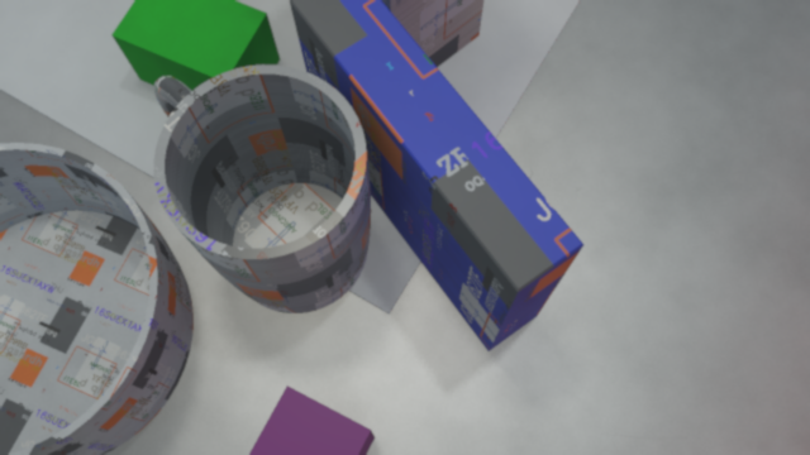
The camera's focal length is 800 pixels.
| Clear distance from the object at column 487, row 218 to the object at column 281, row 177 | 0.5 centimetres |
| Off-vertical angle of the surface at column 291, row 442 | 90 deg |
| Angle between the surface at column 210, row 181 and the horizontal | 88 deg |
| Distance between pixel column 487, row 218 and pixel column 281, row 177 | 15.2 centimetres |
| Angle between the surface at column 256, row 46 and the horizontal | 89 deg |
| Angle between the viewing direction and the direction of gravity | 19 deg |
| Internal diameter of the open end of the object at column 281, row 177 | 7.4 centimetres |
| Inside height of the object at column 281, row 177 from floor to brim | 10.4 centimetres |
